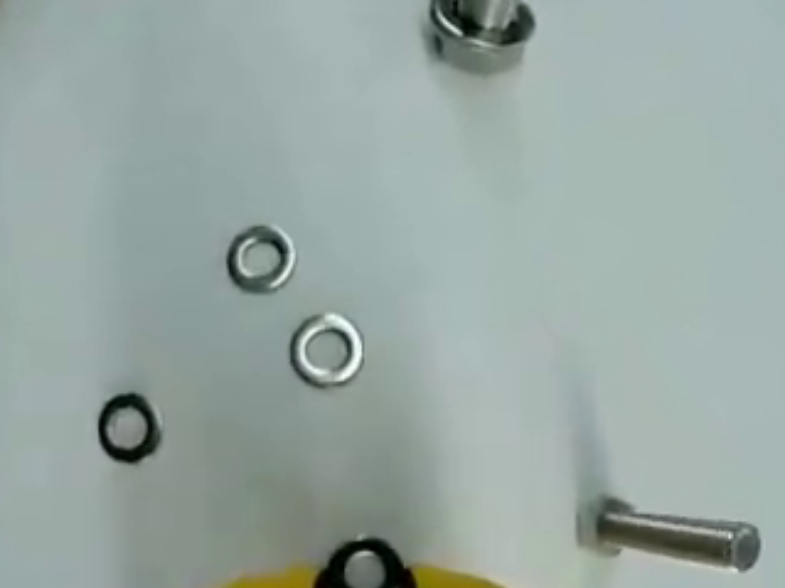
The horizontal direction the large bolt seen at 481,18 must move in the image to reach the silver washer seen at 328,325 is left.
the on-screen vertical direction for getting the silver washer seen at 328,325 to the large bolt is up
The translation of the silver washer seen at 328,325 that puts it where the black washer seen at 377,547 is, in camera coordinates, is 12 mm right, 55 mm down and 14 mm back.
